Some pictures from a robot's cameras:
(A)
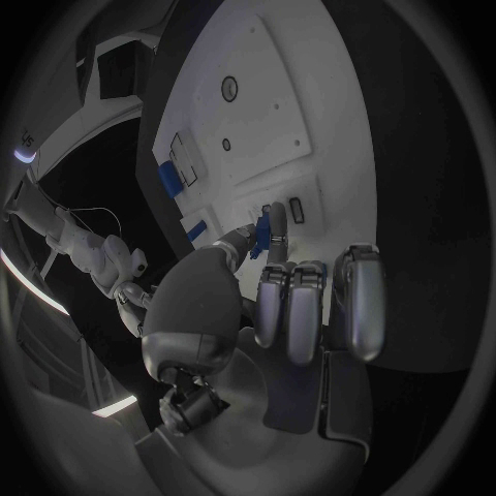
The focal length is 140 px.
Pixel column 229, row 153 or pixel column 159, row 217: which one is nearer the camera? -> Pixel column 229, row 153.
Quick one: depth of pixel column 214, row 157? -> 17.1 centimeters.
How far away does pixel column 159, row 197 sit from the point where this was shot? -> 38.7 centimeters.
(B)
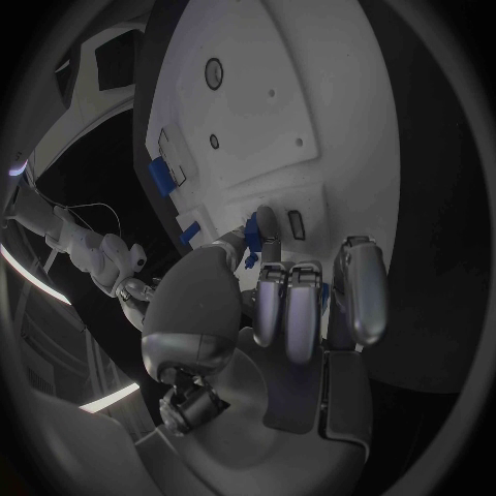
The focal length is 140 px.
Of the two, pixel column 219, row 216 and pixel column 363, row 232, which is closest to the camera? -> Pixel column 363, row 232.
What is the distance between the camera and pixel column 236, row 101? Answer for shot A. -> 10.7 centimeters.
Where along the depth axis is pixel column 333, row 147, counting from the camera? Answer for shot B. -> 6.8 centimeters.
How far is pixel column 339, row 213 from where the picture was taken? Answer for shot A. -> 11.4 centimeters.
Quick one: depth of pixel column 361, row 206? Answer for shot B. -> 7.4 centimeters.
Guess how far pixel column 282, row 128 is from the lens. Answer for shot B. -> 7.5 centimeters.
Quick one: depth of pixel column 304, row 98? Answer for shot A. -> 8.1 centimeters.
